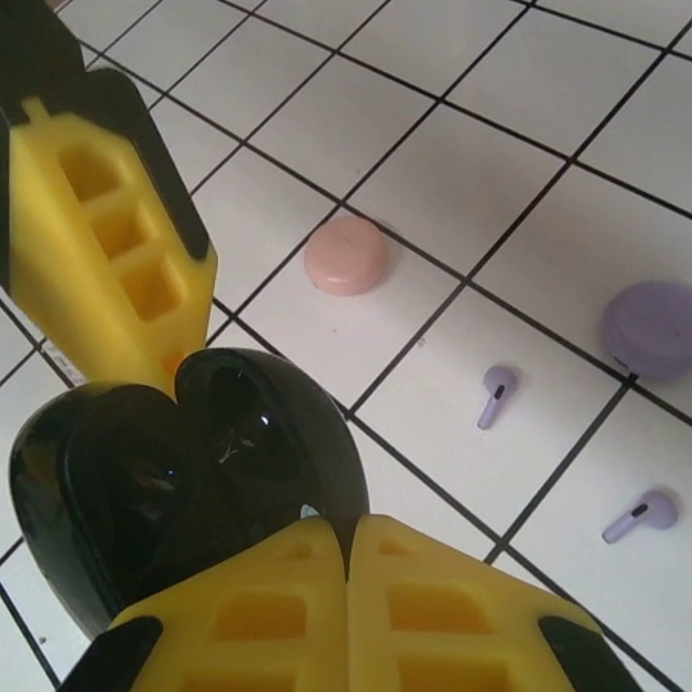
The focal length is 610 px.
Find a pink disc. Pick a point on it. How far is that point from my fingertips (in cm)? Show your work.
Where the fingertips would meet: pixel (347, 553), depth ≈ 9.3 cm
Pink disc: pixel (346, 253), depth ≈ 35.1 cm
Ahead = object depth - fingertip depth = 35.1 - 9.3 = 25.8 cm
Right of the fingertips ≈ 0.5 cm
Down from the fingertips ≈ -7.8 cm
Straight-line distance = √(ahead² + right² + down²) = √(25.8² + 0.5² + (-7.8)²) = 27.0 cm
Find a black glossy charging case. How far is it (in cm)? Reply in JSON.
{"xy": [174, 485], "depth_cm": 8.7}
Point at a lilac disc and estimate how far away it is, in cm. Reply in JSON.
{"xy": [659, 329], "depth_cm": 28.5}
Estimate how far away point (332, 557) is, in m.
0.077
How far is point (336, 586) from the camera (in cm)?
7.0
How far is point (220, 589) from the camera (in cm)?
7.0
